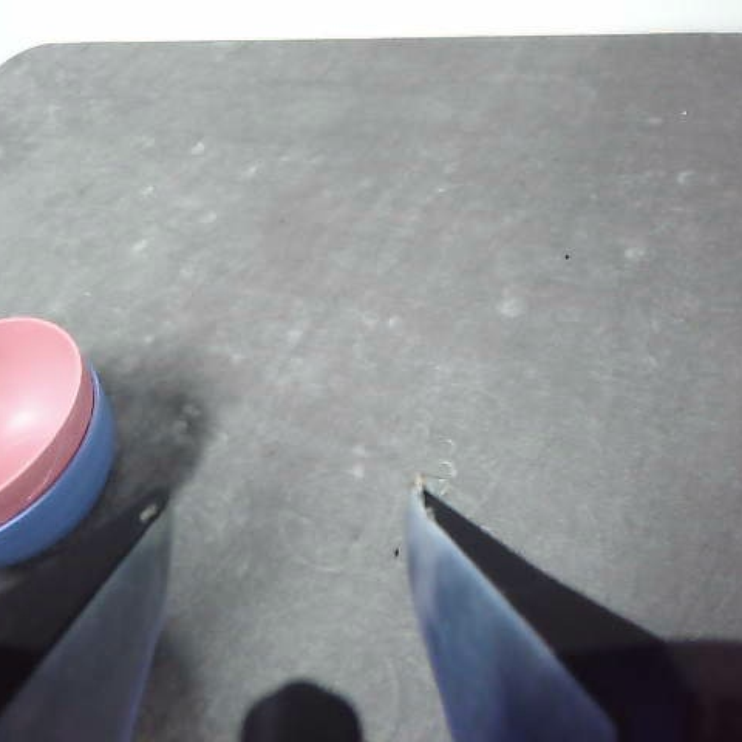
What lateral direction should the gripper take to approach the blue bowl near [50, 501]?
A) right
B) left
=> B) left
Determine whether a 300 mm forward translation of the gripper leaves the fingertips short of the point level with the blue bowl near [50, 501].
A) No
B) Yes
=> A) No
